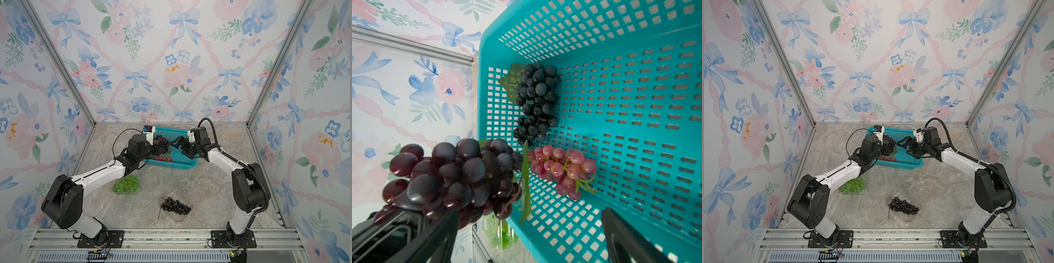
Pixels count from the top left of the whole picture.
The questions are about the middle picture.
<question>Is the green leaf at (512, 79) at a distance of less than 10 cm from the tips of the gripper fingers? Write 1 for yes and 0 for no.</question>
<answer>0</answer>
